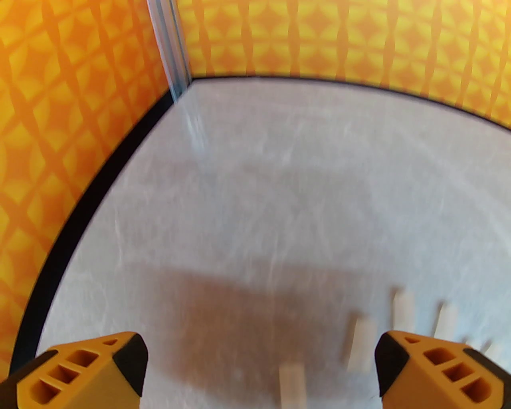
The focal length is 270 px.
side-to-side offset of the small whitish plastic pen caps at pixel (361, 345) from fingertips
Looks like 7.8 centimetres to the right.
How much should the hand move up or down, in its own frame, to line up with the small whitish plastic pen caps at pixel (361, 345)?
It's 6.4 centimetres down.
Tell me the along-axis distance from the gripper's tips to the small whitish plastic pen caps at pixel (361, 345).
3.1 centimetres forward.
